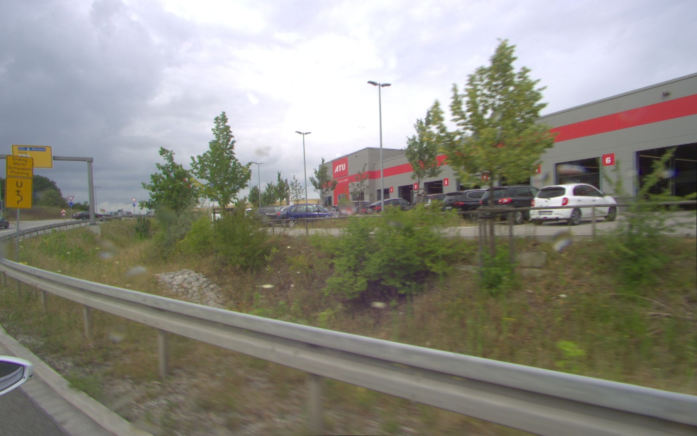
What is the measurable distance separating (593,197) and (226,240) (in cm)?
1375

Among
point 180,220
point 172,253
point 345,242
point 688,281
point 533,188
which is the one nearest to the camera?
point 688,281

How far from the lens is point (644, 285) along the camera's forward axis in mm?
7068

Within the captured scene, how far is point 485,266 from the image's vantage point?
330 inches

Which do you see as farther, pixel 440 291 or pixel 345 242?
pixel 345 242

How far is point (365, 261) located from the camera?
31.2 feet

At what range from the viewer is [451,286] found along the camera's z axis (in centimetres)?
863

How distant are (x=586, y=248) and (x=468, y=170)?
3213 millimetres

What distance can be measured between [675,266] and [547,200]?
6.63 m

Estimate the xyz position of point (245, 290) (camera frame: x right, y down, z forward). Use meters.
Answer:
(-3.36, 2.07, 11.61)

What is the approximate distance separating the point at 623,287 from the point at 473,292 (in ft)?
9.38

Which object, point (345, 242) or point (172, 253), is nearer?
point (345, 242)

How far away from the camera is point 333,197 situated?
5888 cm

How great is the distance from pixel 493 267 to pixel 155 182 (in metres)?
19.3

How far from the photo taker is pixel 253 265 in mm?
12588

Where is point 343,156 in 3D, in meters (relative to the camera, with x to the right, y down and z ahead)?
(-0.81, -9.99, 54.68)

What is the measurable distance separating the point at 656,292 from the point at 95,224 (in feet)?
142

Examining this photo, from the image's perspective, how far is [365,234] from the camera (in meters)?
9.46

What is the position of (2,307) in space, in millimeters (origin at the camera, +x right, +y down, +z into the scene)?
(-5986, 1375, 6161)

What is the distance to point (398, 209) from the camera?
938 centimetres

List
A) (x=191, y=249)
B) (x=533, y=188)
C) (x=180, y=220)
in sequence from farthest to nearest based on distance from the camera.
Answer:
(x=533, y=188), (x=180, y=220), (x=191, y=249)

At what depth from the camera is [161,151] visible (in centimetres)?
2115

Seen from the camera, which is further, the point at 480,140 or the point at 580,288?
the point at 480,140
